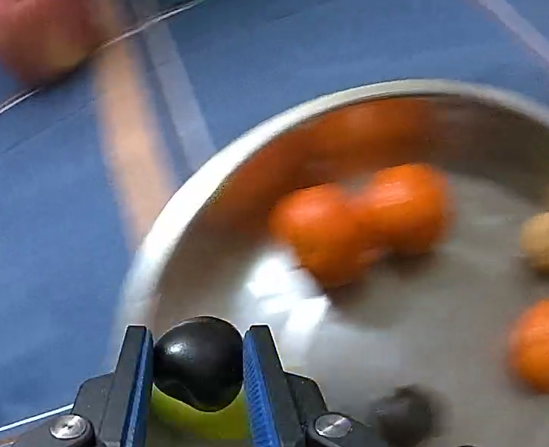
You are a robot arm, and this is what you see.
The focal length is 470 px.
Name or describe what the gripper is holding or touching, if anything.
A dark, shiny round object
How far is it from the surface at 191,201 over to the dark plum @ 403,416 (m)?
0.121 metres.
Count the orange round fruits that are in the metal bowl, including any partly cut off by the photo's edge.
Three
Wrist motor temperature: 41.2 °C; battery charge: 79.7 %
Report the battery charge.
79.7 %
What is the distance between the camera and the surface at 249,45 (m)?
0.259 metres.
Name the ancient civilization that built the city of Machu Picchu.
Machu Picchu was built by the Inca civilization.
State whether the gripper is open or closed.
The gripper is partly open, with its fingers closed around an object.
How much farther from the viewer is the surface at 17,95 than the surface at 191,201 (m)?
0.104 metres.
